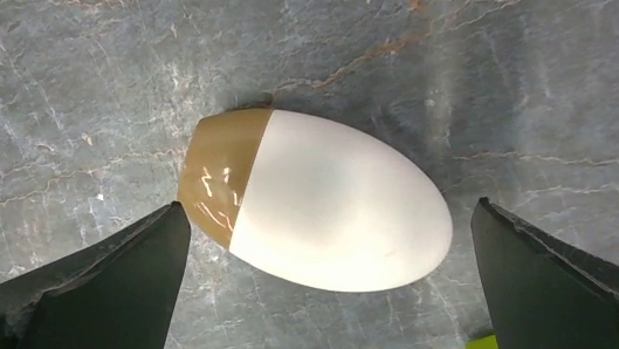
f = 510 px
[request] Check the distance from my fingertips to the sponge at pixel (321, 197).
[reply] 2.3cm
